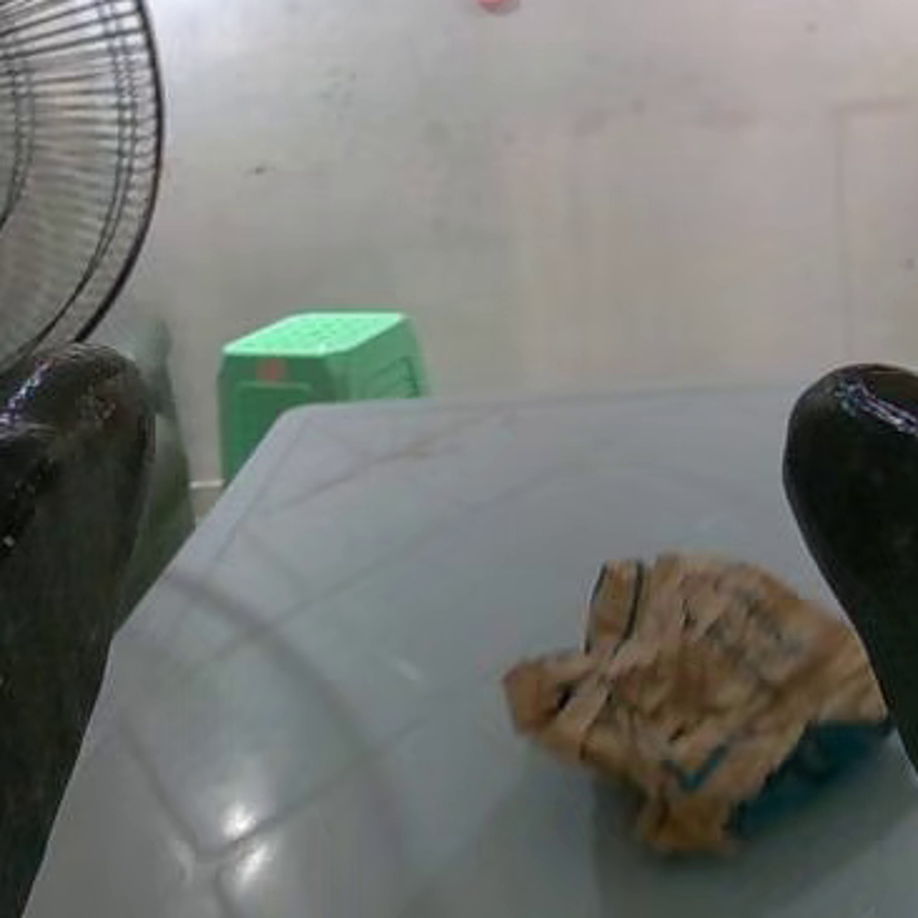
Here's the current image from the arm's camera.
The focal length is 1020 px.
How far should the jaws open to grab the wrapper at (711, 691), in mm? Roughly is fine. Reply in plain English.
=> It's about 99 mm across.
Could you estimate how far the wrapper at (711, 691) is from the camera, in mm? Roughly is fine. Reply in plain English.
=> Approximately 331 mm.
